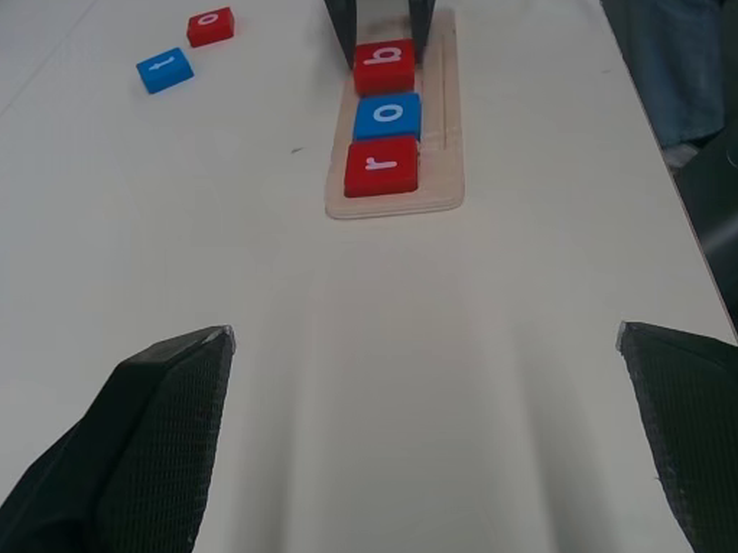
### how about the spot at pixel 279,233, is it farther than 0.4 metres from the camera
no

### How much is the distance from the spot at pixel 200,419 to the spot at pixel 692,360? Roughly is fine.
approx. 0.07 metres

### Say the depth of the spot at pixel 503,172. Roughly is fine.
approx. 0.27 metres

